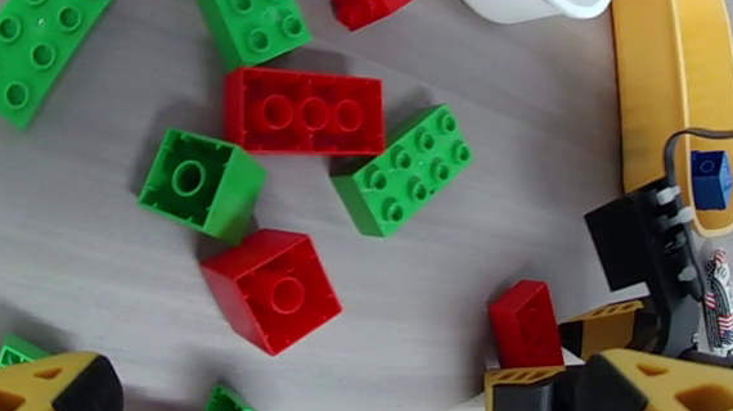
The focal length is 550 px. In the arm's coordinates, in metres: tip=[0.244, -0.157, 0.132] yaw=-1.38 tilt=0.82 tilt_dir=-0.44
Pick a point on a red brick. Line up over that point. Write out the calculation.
Red brick: pixel (306, 111)
Spot straight below the gripper: (159, 305)
Error right in the image ≈ 0.053 m
Error up in the image ≈ 0.078 m
Image right, in the arm's axes = (cos(yaw), sin(yaw)) = (cos(-1.38), sin(-1.38)) = (0.190, -0.982)
Image up, in the arm's axes = (-sin(yaw), cos(yaw)) = (0.982, 0.190)
Move = error right * image right + error up * image up = 0.053 * (0.190, -0.982) + 0.078 * (0.982, 0.190) = (0.087, -0.037) m
New position = tip + move = (0.244, -0.157) + (0.087, -0.037) = (0.331, -0.194) m
Distance to move = sqrt(0.087^2 + (-0.037)^2) = 0.095 m
Already lined up (within 0.02 m)? 0.095 >= 0.02, so no
